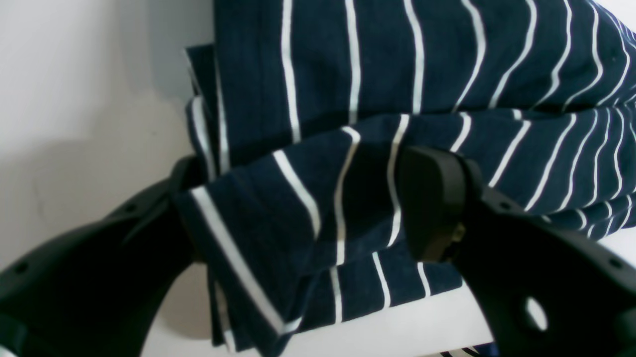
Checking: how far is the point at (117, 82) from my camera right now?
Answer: roughly 11.0 cm
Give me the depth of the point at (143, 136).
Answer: roughly 11.7 cm
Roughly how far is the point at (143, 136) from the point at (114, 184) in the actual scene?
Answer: roughly 2.5 cm
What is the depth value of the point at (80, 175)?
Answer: roughly 11.3 cm
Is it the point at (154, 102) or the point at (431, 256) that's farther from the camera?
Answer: the point at (154, 102)
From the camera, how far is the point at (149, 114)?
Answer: roughly 11.6 cm
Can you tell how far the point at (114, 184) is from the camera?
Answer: roughly 11.8 cm
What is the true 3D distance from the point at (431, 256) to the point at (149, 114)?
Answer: roughly 12.4 cm
